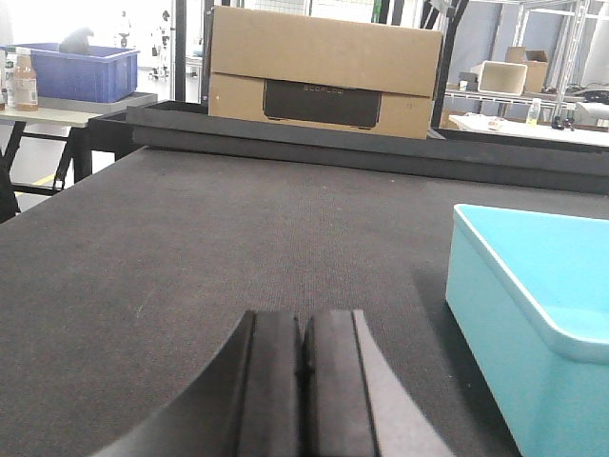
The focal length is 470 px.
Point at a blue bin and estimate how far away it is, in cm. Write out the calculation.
Location: (102, 76)
Opposite edges: (73, 99), (76, 55)
Span in pixels = sqrt((76 - 73)**2 + (99 - 55)**2) = 44 px
True span ~ 13.6 cm
Depth = focal length * true span / span in pixels = 470 * 13.6 / 44 = 145.3 cm
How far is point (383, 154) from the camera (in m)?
0.972
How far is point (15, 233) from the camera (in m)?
0.547
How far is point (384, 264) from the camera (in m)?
0.556
